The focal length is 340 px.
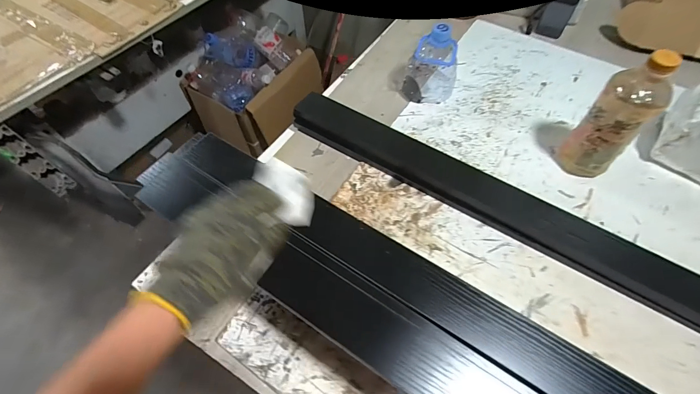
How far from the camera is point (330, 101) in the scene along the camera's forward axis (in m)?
0.685

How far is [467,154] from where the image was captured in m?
0.587

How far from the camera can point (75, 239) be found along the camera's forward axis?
1.588 meters

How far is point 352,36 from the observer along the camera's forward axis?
1.744m

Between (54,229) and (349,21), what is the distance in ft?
5.575

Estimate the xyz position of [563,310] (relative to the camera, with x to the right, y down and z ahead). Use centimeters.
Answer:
(27.8, 14.7, 44.4)

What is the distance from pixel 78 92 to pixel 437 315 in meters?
1.340

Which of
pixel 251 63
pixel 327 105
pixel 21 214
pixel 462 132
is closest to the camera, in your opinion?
pixel 462 132

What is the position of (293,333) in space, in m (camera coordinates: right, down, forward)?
(-0.070, 0.169, 0.424)

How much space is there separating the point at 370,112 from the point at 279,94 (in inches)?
29.63

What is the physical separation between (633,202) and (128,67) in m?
1.454

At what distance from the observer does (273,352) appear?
0.417m

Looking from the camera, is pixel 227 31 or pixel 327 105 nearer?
pixel 327 105

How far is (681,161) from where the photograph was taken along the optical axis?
0.535 metres

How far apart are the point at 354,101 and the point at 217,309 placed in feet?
1.431

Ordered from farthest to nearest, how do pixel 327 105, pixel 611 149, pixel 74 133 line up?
pixel 74 133 → pixel 327 105 → pixel 611 149

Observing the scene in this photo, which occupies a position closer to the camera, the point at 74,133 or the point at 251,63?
the point at 74,133

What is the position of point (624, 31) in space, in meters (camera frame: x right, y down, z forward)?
(0.669, -0.404, 0.833)

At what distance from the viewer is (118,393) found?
9.36 inches

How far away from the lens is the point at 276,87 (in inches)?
51.34

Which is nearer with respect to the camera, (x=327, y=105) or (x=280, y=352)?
(x=280, y=352)

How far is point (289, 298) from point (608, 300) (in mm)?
409

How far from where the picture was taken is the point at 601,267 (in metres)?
0.469
